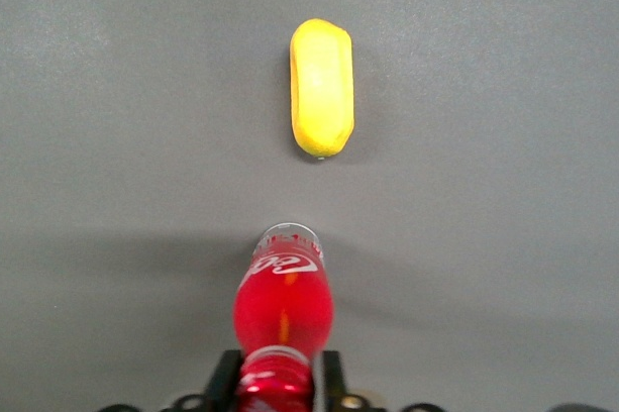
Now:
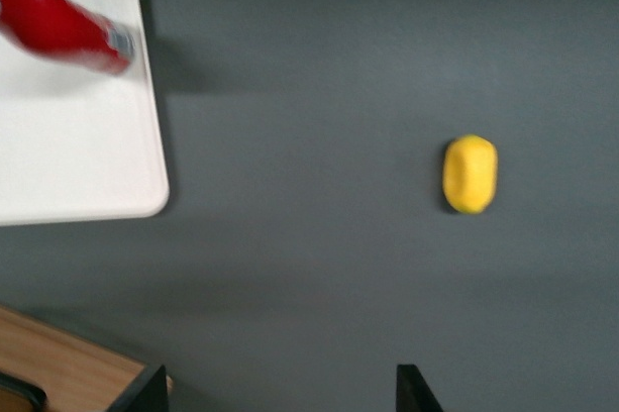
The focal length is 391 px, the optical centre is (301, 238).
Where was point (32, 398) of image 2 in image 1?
out of view
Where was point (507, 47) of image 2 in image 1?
out of view
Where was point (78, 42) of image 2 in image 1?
out of view
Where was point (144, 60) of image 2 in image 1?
out of view
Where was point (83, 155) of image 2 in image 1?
out of view
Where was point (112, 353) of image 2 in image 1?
out of view
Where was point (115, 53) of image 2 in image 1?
out of view
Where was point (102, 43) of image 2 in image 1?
out of view
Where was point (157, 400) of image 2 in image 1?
on the gripper
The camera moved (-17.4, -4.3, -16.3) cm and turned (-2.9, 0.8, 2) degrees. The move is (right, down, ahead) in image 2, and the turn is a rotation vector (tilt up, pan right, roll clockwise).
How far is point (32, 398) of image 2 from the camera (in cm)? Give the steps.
In image 1: out of view, so can't triangulate
Estimated depth ≈ 36.7 cm
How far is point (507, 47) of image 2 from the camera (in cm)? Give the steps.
In image 1: out of view, so can't triangulate
Estimated depth ≈ 39.9 cm
